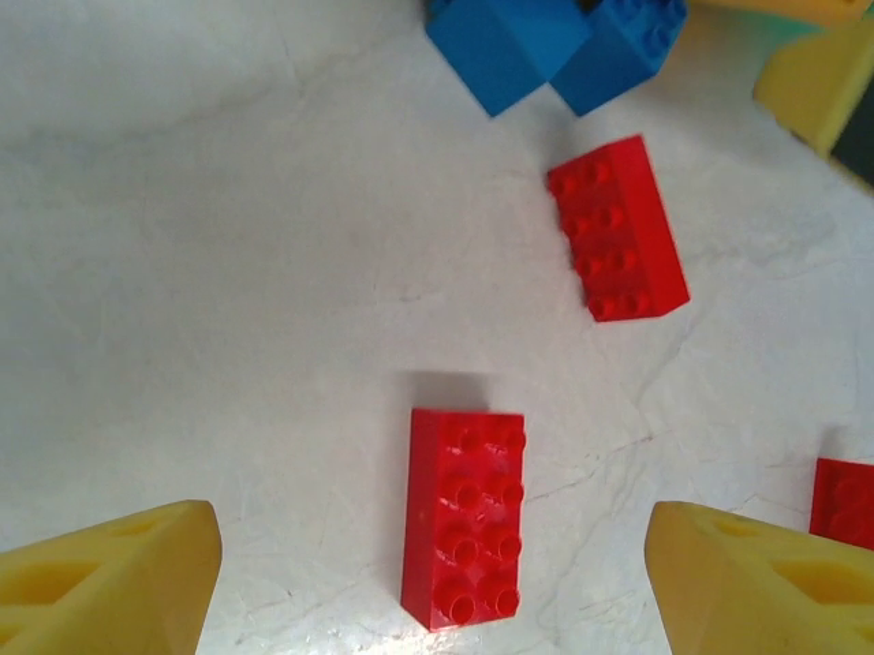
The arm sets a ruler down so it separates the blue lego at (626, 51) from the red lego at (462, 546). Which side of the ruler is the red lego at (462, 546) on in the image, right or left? left
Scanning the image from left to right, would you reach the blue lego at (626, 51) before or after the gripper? after
